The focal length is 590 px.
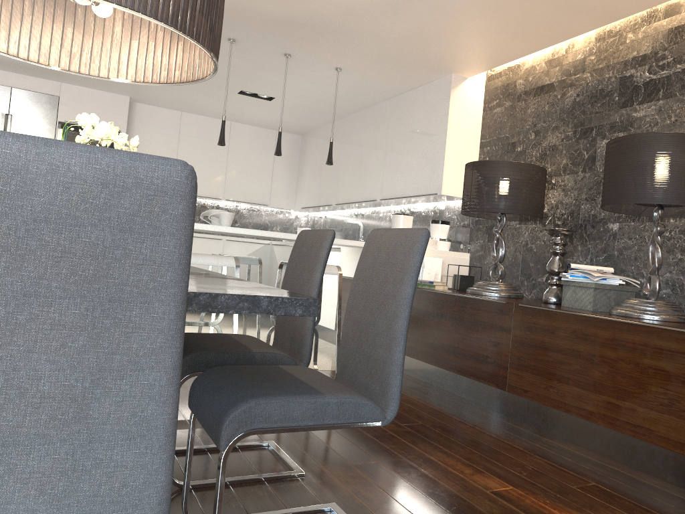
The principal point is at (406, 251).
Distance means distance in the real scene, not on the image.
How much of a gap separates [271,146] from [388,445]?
5.94 m

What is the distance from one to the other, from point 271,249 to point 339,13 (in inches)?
167

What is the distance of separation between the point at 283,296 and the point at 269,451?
60.1 inches

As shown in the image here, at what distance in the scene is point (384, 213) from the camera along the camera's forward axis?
6525 mm

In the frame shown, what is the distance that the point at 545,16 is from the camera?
3.73m

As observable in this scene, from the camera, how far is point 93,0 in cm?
141

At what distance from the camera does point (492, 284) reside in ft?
13.6

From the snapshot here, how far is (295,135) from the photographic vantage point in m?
8.11

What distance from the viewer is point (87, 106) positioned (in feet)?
21.7

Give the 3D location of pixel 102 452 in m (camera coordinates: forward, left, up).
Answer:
(0.80, 0.42, -0.27)

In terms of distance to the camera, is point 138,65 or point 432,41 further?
point 432,41

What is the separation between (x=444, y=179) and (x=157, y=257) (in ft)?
14.0

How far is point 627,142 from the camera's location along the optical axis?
301cm

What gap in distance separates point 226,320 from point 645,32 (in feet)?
17.4

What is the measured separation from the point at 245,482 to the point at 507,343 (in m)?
1.85

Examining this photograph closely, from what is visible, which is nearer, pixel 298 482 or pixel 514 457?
pixel 298 482

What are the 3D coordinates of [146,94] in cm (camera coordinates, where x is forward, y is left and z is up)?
(668, 296, 177)

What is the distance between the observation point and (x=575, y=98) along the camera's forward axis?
13.8ft

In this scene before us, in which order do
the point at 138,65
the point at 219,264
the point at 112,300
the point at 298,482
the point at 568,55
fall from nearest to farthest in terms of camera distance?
1. the point at 112,300
2. the point at 138,65
3. the point at 298,482
4. the point at 219,264
5. the point at 568,55

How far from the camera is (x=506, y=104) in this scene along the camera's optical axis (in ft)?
16.0

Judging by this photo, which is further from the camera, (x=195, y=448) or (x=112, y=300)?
(x=195, y=448)

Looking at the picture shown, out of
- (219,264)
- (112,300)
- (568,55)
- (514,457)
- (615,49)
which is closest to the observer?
(112,300)

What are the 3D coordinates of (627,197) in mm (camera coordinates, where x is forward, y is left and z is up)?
(2985, -1116, 274)
